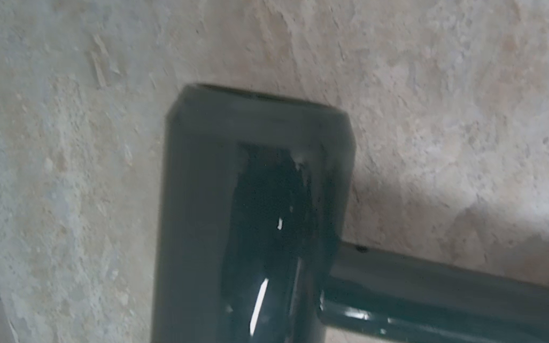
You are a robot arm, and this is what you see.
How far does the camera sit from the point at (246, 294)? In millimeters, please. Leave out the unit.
131
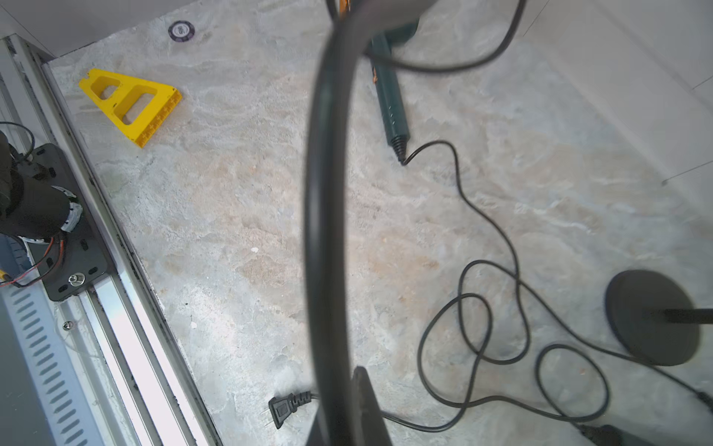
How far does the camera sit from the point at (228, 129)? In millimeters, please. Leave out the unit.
382
